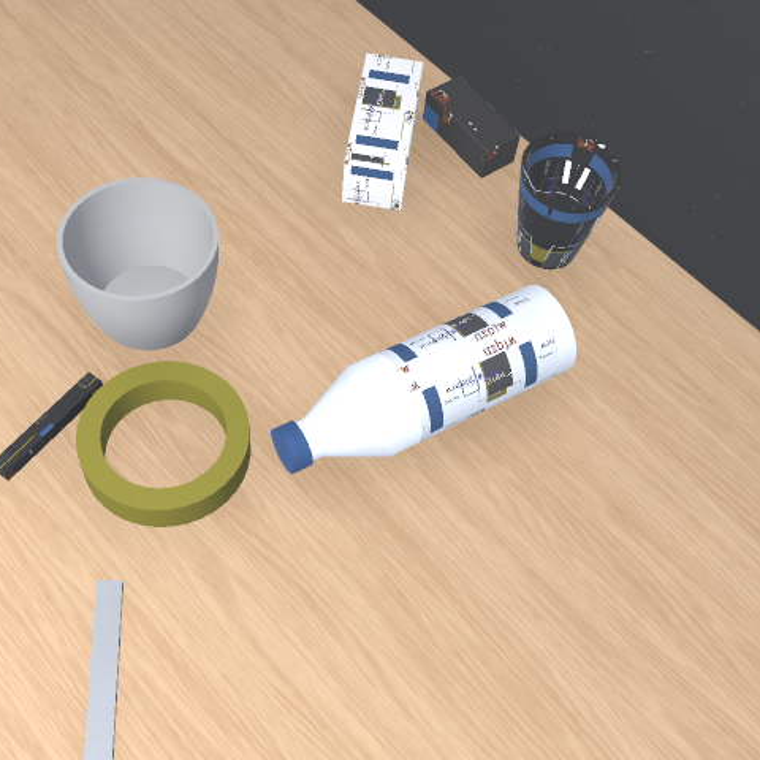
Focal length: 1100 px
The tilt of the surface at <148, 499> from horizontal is 1°.
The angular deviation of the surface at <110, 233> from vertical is 11°.
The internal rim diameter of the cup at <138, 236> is 4 inches.
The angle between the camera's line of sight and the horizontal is 57°.
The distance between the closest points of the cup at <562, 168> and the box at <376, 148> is 3 inches.
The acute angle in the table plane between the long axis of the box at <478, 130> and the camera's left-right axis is 54°.
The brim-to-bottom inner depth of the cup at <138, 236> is 3 inches.
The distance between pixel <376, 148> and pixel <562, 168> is 5 inches.
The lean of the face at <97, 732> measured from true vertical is 90°.
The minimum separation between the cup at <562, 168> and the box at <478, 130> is 2 inches.
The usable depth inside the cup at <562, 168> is 3 inches.
